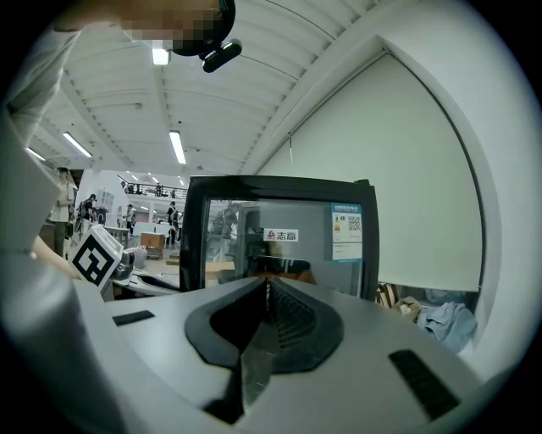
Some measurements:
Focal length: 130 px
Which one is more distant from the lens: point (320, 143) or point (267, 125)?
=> point (267, 125)
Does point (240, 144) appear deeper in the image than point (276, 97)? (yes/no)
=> yes
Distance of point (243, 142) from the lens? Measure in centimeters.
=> 261 cm
